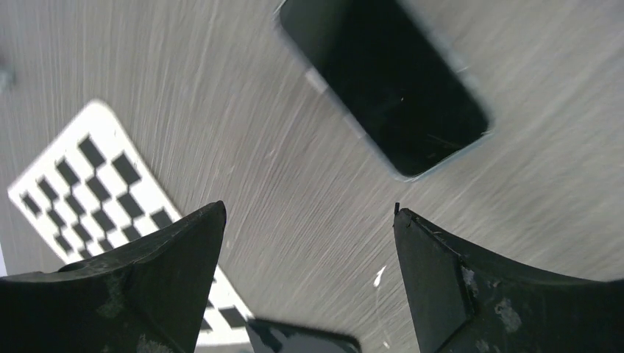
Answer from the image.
sideways alignment to the phone at (358, 40) (mm; use signs: + is left): -31
forward distance from the fingertips along the gripper's pointing direction to the phone at (358, 40) (mm): 111
